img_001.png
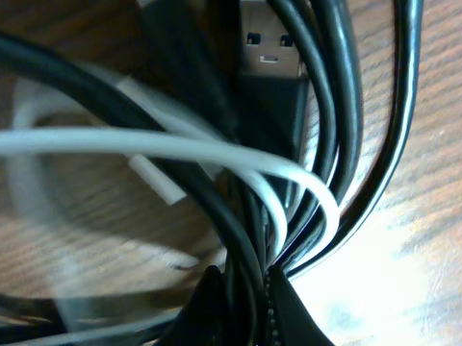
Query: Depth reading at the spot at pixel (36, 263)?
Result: 9.1 centimeters
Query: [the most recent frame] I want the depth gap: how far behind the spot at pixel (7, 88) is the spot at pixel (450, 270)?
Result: 7.2 centimeters
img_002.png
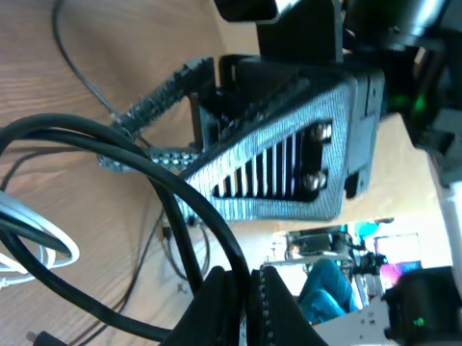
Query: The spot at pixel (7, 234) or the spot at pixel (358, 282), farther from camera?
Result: the spot at pixel (358, 282)
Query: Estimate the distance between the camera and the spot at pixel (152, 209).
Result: 50.7 centimeters
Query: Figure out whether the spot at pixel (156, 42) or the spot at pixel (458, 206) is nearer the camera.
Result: the spot at pixel (458, 206)
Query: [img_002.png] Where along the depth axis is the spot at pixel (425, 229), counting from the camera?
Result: 257.2 centimeters
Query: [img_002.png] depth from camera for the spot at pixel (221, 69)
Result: 19.1 centimeters
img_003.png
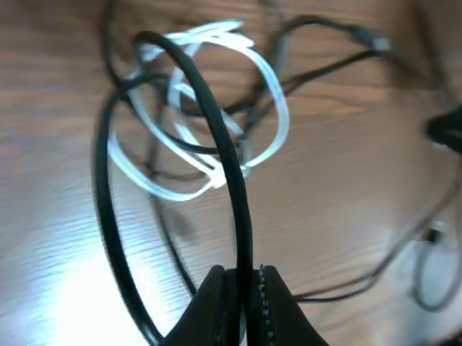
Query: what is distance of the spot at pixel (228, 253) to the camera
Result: 26.6 centimeters
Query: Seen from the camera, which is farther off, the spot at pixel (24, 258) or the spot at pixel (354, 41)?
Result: the spot at pixel (354, 41)
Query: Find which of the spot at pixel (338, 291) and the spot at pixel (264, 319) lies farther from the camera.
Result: the spot at pixel (338, 291)
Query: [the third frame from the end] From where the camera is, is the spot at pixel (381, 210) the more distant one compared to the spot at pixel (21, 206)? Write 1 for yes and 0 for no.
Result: 1
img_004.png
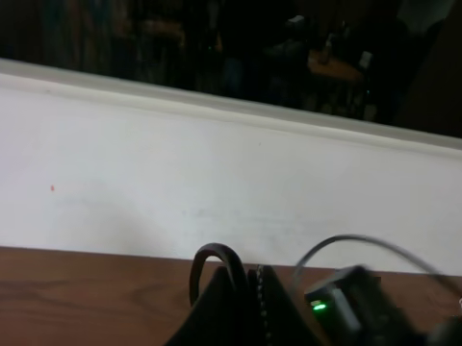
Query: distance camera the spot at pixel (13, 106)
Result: 50.2 centimeters
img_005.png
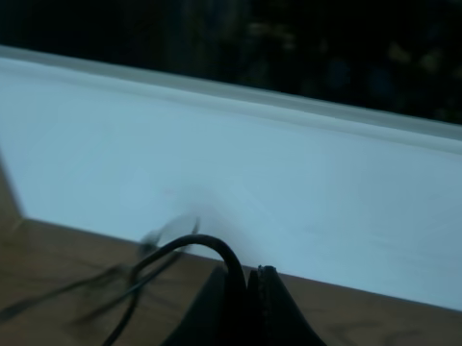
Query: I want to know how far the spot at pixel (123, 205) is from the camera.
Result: 65.0 centimeters
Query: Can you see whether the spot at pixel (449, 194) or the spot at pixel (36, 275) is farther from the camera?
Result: the spot at pixel (36, 275)
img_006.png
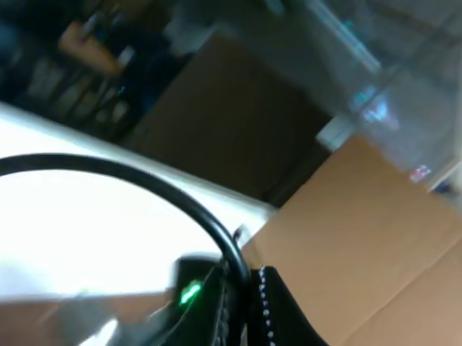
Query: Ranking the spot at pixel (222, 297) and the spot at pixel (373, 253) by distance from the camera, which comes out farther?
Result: the spot at pixel (373, 253)
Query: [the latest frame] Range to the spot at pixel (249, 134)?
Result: 116.2 centimeters
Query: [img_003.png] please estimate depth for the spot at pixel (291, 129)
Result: 27.3 centimeters
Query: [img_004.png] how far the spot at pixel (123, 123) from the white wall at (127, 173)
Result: 10.0 centimeters
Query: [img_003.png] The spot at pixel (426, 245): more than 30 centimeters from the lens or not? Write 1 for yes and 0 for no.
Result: 1
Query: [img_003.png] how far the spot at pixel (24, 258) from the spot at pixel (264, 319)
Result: 18.9 centimeters
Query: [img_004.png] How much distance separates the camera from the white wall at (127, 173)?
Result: 58.1 centimeters
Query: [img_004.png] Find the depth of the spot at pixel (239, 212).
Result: 65.1 centimeters
